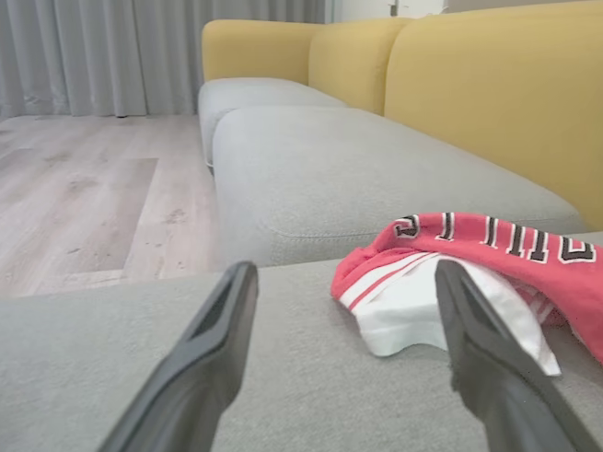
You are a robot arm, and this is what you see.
Query: Could you work out the distance between the spot at (x=56, y=207) and the spot at (x=519, y=57)? Measure in metres.
Result: That's roughly 1.50 metres.
Query: does the spot at (x=544, y=70) exceed 1.7 metres in distance from the camera
Result: no
Query: If I'm looking through this camera, how far away is the spot at (x=307, y=424)? Measure in metres.
Result: The depth is 0.23 metres.
Query: What's the camera's distance to the spot at (x=56, y=207)? Measure in metres.
Result: It's roughly 1.62 metres from the lens.
Query: what depth is the spot at (x=180, y=33) at
Measure in metres.
Result: 3.31 metres.
Query: Which is at a greater distance from the camera, the spot at (x=519, y=57) or the spot at (x=6, y=46)?
Result: The farther one is the spot at (x=6, y=46).
Query: Is the camera more than 2.5 metres away from the spot at (x=144, y=60)?
Result: yes
